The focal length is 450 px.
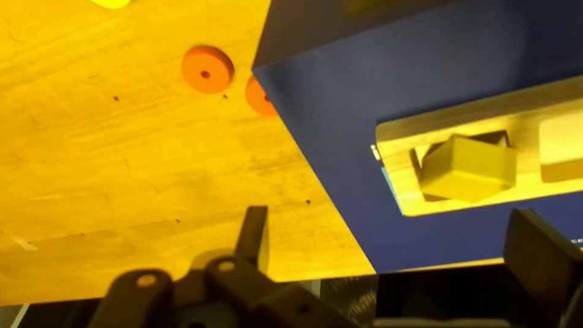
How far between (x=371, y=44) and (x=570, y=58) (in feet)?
0.24

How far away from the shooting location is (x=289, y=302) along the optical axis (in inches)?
3.63

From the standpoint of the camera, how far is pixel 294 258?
0.54m

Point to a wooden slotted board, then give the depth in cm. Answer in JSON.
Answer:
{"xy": [528, 152], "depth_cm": 18.4}

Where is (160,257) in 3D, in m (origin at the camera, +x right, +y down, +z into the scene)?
(-0.166, 0.119, 0.574)

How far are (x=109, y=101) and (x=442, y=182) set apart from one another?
0.30 m

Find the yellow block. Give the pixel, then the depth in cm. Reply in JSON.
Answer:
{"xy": [471, 168], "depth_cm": 17.2}

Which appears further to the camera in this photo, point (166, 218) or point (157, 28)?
point (166, 218)

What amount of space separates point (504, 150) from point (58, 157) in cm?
41.5

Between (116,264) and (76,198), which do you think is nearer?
(76,198)

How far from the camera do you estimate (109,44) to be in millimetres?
337

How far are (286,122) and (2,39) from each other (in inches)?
10.58

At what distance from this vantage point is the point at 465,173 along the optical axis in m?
0.17

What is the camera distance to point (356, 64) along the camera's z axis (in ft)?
0.58

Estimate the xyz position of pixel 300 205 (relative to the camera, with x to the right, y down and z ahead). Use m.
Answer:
(0.009, 0.043, 0.459)

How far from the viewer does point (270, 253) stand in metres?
0.54

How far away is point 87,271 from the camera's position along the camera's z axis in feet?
2.05

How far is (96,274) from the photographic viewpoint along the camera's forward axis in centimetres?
62.8

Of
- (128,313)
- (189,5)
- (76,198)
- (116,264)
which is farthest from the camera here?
(116,264)
